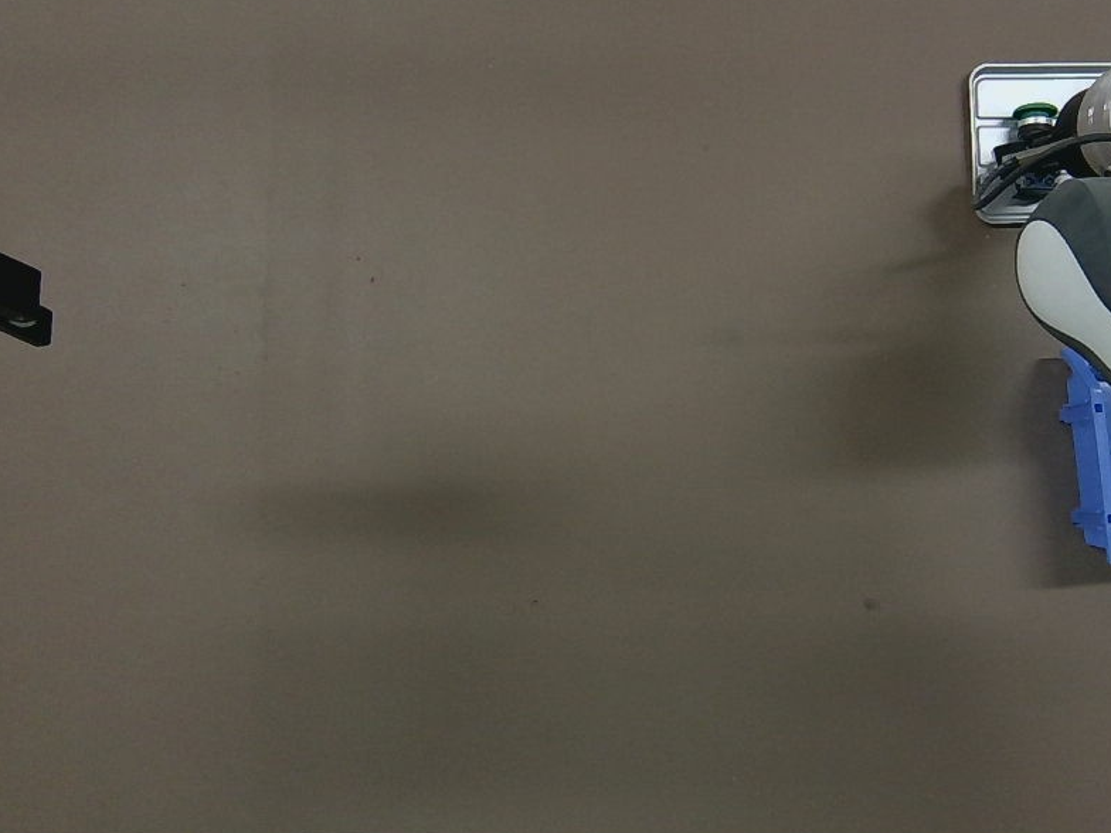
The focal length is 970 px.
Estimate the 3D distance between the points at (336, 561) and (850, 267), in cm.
51.9
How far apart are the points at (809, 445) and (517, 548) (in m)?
0.269
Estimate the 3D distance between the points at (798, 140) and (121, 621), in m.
0.722
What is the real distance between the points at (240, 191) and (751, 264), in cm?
45.7
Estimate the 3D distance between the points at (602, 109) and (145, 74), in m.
0.415
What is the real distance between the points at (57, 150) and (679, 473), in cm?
63.1
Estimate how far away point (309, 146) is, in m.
0.873
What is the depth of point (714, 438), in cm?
84.8
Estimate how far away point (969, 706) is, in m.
0.832
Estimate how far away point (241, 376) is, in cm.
84.5
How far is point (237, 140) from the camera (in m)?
0.871
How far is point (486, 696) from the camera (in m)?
0.829
